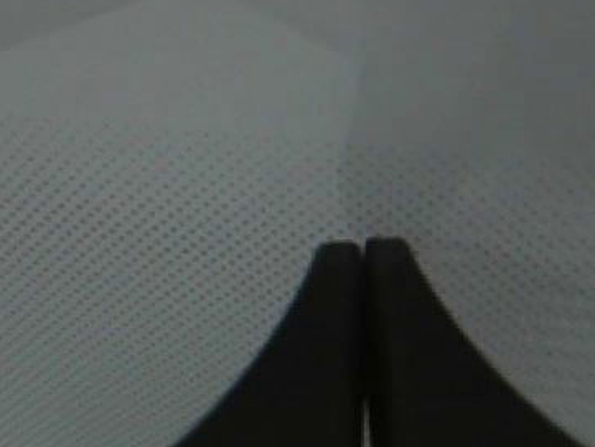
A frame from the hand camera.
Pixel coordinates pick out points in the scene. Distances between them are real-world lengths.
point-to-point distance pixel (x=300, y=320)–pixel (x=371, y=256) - 0.02 metres
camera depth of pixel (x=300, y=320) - 0.10 metres
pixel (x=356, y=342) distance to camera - 0.09 metres
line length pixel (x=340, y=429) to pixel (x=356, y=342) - 0.02 metres
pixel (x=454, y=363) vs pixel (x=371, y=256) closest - pixel (x=454, y=363)
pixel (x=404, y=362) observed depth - 0.09 metres
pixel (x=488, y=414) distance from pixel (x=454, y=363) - 0.01 metres
